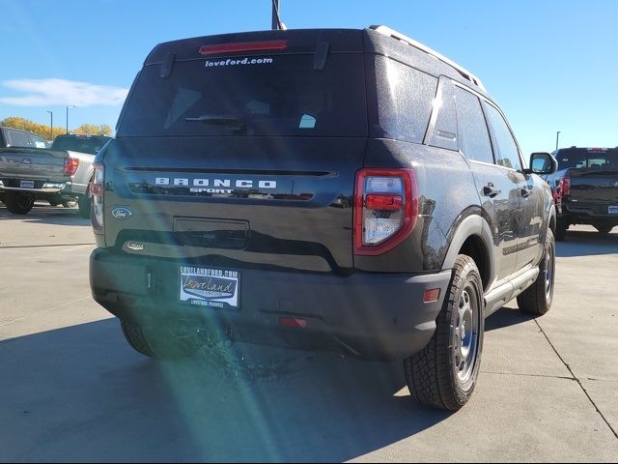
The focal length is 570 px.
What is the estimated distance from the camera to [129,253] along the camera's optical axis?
328 centimetres

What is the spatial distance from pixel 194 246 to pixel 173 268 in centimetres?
16

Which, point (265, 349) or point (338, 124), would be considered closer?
point (338, 124)

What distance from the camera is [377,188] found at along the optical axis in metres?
2.72

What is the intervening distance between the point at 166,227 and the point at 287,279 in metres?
0.81

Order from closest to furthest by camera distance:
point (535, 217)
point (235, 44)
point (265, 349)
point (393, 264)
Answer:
1. point (393, 264)
2. point (235, 44)
3. point (265, 349)
4. point (535, 217)

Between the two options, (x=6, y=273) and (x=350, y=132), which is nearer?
(x=350, y=132)

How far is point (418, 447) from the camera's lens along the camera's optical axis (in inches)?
113

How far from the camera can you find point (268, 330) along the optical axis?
2893mm

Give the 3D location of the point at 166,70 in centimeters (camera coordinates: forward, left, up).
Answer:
(349, 87, 98)

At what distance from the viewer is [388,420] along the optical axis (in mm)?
3201

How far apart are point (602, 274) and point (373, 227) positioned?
7.17 meters

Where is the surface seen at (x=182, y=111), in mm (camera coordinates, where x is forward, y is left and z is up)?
(3383, 750, 710)

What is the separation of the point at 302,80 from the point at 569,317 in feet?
13.6

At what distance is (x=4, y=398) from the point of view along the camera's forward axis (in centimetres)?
338

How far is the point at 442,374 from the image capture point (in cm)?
313

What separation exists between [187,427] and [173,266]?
86 centimetres

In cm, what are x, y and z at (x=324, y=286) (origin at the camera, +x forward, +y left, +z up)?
(271, -8, -26)

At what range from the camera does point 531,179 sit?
5180mm

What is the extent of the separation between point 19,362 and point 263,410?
6.18 ft

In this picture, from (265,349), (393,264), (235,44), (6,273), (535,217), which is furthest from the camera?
(6,273)

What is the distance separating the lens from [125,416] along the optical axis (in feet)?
10.4

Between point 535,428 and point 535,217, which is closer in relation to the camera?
point 535,428
